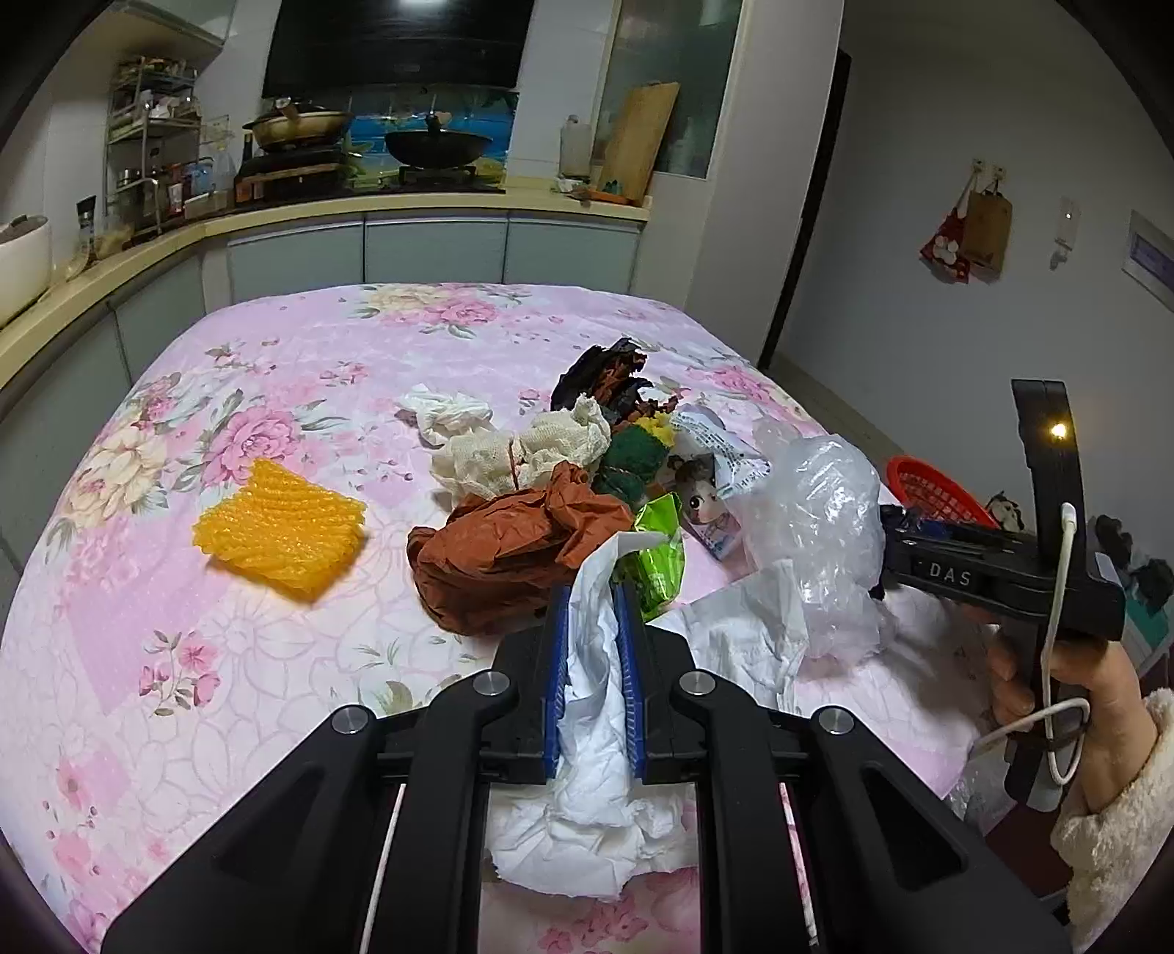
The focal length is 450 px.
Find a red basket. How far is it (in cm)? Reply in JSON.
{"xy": [923, 488], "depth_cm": 41.4}
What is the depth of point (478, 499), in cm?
20.0
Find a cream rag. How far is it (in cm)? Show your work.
Pixel: (486, 465)
Edge pixels: (437, 480), (609, 425)
Span in the image = √((609 - 437)² + (480 - 425)²) = 181 px
Real span ≈ 8.8 cm
Depth = focal length × real span / span in the image = 450 × 8.8 / 181 = 21.9 cm
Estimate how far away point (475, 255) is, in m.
1.004
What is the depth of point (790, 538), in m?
0.171
